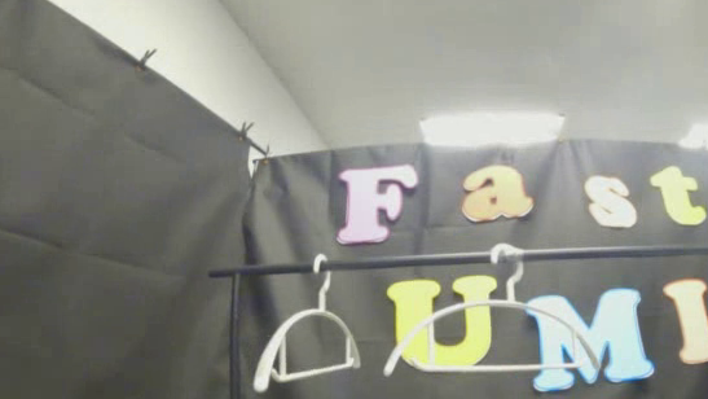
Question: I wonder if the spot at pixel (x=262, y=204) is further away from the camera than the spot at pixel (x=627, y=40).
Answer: no

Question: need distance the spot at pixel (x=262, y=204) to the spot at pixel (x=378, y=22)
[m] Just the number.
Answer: 1.53

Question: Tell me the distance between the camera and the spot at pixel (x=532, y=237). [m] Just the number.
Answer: 1.25

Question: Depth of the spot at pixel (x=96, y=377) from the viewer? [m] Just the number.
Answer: 0.73

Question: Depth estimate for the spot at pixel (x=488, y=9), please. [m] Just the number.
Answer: 2.10

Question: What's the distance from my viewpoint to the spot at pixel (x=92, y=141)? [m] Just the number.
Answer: 0.95

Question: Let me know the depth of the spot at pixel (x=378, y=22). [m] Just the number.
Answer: 2.30

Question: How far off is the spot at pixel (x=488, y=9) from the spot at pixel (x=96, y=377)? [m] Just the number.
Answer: 2.56

